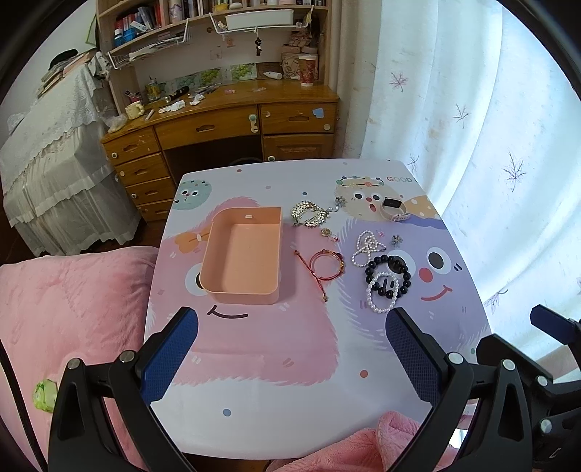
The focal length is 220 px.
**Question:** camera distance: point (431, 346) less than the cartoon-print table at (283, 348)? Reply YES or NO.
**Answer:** YES

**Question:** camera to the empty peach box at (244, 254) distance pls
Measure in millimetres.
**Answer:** Approximately 411mm.

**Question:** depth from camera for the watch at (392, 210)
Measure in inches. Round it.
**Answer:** I'd estimate 19in.

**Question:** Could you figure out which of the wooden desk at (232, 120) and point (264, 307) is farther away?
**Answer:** The wooden desk at (232, 120), by depth.

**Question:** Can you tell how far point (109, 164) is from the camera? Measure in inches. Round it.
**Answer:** 35in from the camera.

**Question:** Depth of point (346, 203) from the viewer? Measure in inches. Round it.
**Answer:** It's roughly 19in from the lens.

